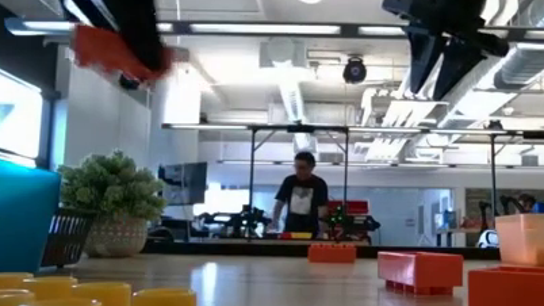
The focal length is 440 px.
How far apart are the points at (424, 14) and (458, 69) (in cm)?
10.9
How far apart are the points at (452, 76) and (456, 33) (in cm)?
5.1
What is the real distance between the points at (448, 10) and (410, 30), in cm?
4.8
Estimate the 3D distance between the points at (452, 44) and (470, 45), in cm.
2.7
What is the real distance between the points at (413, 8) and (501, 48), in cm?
15.9
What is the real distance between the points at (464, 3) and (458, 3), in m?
0.007
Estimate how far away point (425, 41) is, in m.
0.523
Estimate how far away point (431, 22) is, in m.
0.476
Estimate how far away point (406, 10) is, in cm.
46.6
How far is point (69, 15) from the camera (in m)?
0.365
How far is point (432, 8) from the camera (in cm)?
46.9
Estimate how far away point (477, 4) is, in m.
0.505
